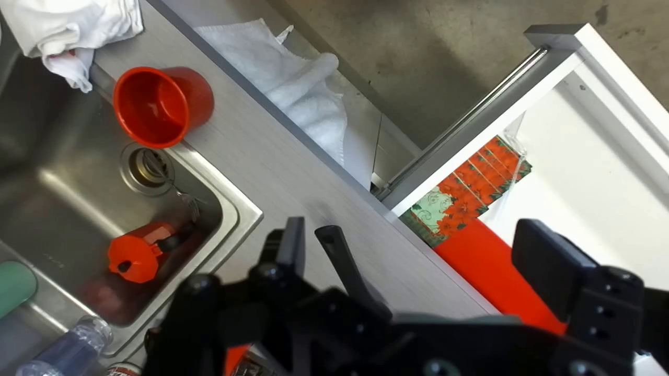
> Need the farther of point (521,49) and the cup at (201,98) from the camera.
point (521,49)
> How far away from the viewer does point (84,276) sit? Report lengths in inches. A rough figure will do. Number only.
28
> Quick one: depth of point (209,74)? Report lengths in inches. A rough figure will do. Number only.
19
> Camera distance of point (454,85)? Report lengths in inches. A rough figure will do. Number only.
52
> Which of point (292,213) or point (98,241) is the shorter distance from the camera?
point (292,213)
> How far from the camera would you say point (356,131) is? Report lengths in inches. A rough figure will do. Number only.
35
